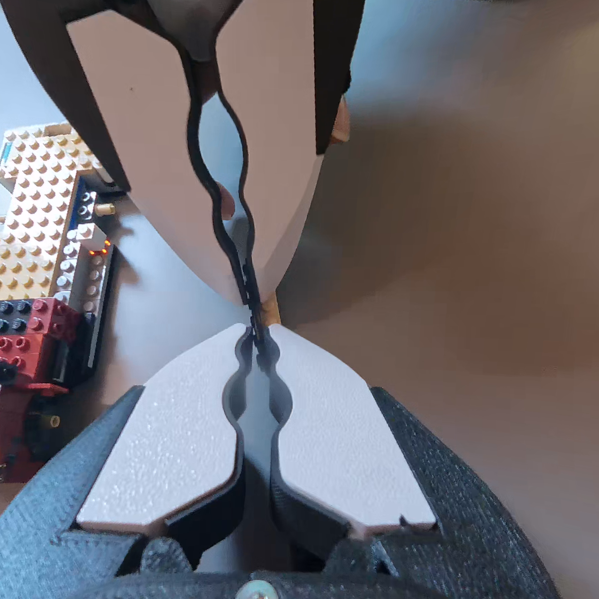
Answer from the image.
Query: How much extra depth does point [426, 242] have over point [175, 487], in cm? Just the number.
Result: 10.8
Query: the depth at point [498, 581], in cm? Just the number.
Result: 5.4
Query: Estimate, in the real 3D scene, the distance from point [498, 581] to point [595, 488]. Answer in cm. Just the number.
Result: 9.9
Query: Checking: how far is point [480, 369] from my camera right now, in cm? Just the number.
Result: 14.5
